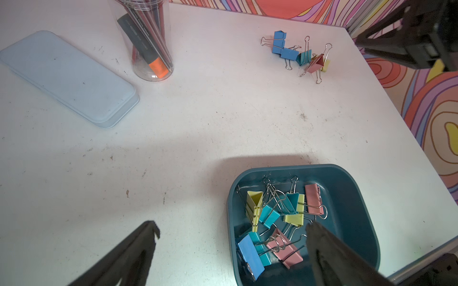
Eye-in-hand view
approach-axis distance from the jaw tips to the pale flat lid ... 22 cm
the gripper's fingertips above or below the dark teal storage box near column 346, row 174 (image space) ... below
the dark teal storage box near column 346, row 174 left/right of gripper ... right
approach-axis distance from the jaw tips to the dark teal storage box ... 17 cm
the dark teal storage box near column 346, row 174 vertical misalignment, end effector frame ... 10 cm down
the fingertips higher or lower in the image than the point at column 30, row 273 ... higher
